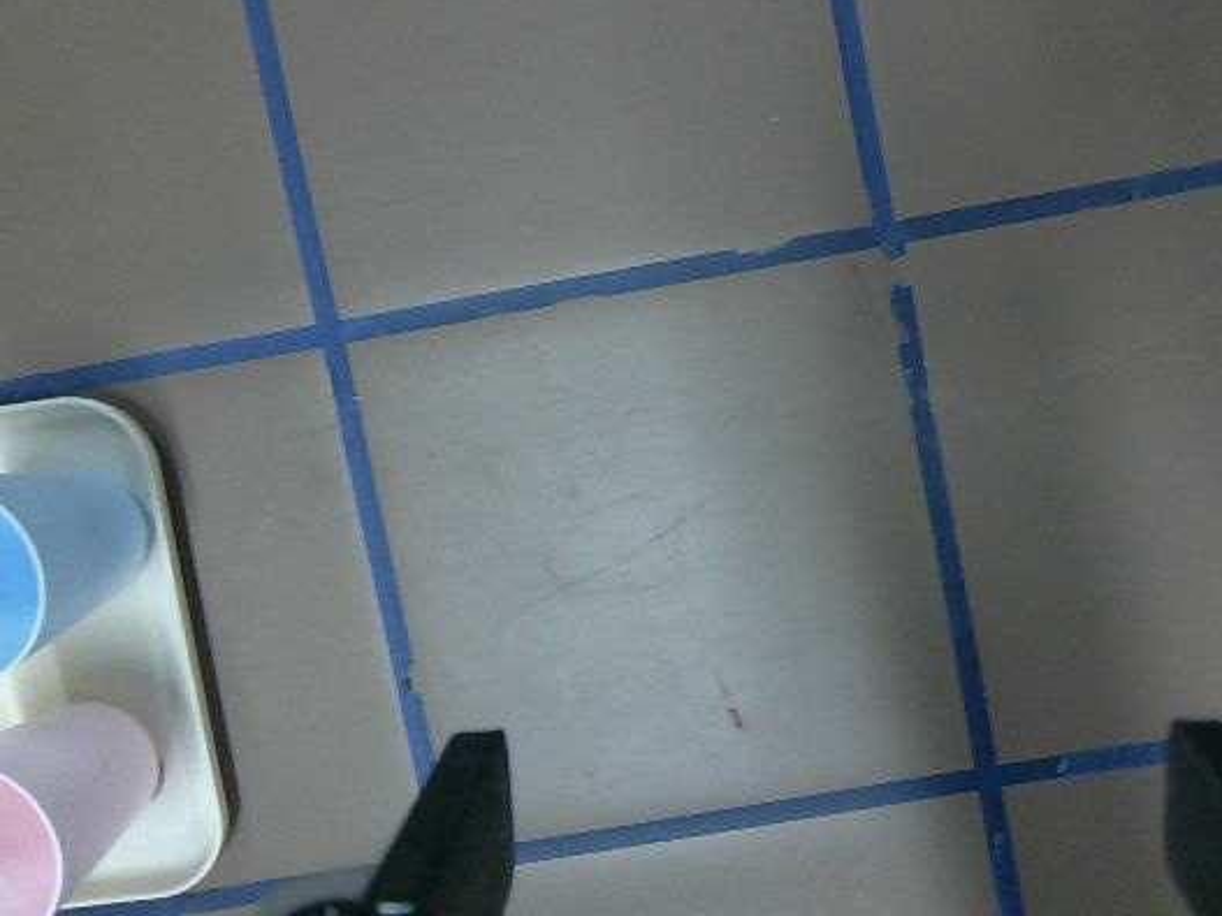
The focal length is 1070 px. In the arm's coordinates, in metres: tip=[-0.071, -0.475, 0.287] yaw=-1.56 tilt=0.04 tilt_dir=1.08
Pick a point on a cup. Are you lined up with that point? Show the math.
Cup: at (75, 532)
Spot straight below the gripper: (800, 438)
Gap right in the image ≈ -0.280 m
Gap up in the image ≈ -0.027 m
Image right, in the arm's axes = (cos(yaw), sin(yaw)) = (cos(-1.56), sin(-1.56)) = (0.011, -1.000)
Image up, in the arm's axes = (-sin(yaw), cos(yaw)) = (1.000, 0.011)
Move = gap right × image right + gap up × image up = -0.280 × (0.011, -1.000) + (-0.027) × (1.000, 0.011) = (-0.030, 0.280) m
New position = tip + move = (-0.071, -0.475) + (-0.030, 0.280) = (-0.101, -0.195) m
Distance to move = √((-0.030)² + 0.280²) = 0.282 m
Lined up (within 0.02 m)? 0.282 ≥ 0.02, so no
